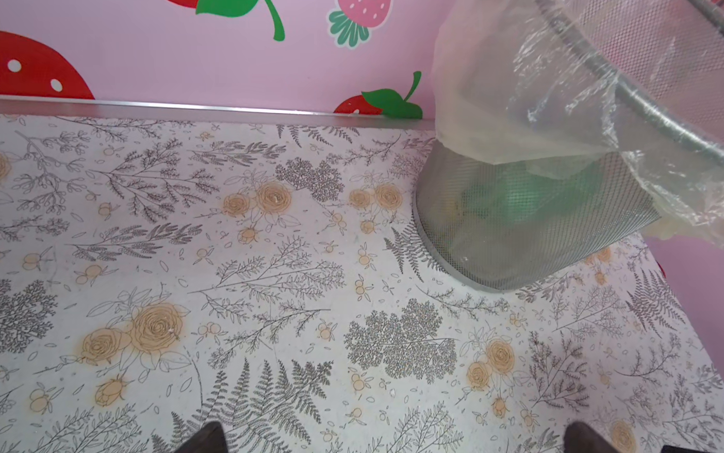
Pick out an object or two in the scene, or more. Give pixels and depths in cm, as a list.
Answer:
- bin (534, 219): 31.0 cm

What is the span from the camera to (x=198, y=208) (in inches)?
15.76

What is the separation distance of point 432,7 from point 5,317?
511 mm

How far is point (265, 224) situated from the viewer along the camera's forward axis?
40.8 cm

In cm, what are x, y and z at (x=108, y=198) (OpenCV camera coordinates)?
(-25.4, -2.6, 38.6)

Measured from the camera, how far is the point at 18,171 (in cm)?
38.0

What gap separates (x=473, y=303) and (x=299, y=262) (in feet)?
0.70

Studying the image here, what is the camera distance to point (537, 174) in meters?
0.26

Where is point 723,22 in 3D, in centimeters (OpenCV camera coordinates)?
(31.3, -16.6, 27.1)

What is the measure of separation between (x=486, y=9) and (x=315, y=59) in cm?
27.0

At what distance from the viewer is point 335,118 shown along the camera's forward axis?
0.52m

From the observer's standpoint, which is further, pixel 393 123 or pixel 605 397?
pixel 393 123

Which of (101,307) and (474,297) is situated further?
(474,297)

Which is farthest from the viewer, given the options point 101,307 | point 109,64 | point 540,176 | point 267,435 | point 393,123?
point 393,123

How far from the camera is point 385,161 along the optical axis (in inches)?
19.31

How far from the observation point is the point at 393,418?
339 mm

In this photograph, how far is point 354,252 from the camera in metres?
0.41

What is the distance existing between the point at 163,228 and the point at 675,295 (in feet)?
2.58
